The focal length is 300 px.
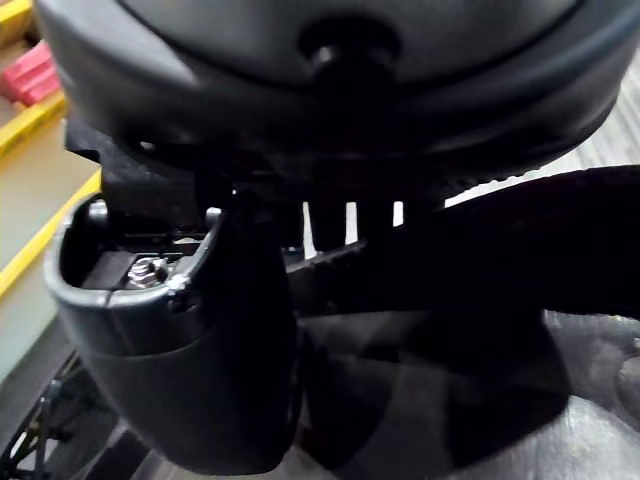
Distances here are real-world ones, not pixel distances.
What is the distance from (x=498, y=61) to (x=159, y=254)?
0.225 ft

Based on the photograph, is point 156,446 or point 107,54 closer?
point 107,54

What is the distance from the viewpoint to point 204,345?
56 millimetres

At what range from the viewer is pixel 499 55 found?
46mm

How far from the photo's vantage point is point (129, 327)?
0.167 feet

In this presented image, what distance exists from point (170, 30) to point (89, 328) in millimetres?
50

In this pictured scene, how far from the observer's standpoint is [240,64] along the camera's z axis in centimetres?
4.7

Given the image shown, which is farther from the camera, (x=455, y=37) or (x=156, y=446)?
(x=156, y=446)

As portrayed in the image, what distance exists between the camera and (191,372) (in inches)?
2.26

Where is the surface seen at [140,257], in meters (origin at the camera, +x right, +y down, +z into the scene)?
(-0.037, 0.003, 0.060)

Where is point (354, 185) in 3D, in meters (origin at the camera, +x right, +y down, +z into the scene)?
(0.007, -0.014, 0.072)

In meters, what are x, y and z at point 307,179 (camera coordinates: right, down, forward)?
(-0.004, -0.015, 0.070)

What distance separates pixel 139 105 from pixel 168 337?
4.0 centimetres

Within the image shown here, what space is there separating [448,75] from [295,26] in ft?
0.08

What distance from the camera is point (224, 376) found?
62 millimetres

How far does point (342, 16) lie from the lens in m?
0.04

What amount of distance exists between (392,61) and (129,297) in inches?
2.22

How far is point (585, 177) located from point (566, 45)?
0.208 feet

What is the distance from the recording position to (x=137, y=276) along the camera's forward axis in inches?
2.17

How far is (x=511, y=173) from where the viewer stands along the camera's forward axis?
0.224 feet
